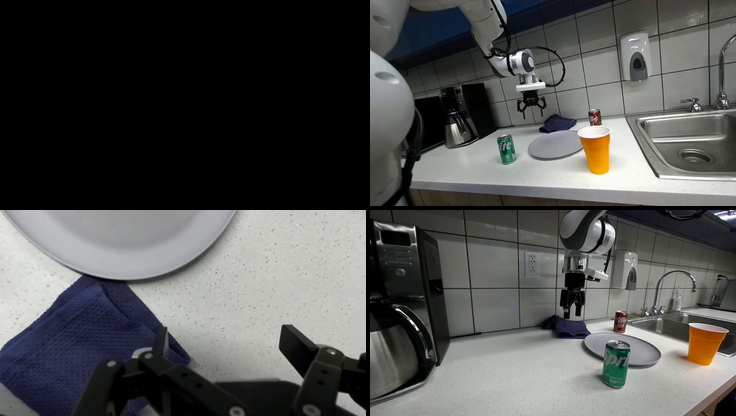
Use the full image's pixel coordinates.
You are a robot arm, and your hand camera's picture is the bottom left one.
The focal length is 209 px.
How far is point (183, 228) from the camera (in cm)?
23.4
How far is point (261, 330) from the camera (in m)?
0.29
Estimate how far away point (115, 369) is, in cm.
10.0
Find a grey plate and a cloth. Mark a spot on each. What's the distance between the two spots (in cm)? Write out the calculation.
Grey plate: pixel (128, 258), depth ~ 23.6 cm
Cloth: pixel (71, 350), depth ~ 25.4 cm
Difference in the image plane ~ 13.0 cm
Depth difference = 25.4 - 23.6 = 1.8 cm
Total distance = sqrt(difference in the image plane**2 + depth difference**2) = sqrt(13.0**2 + 1.8**2) = 13.1 cm
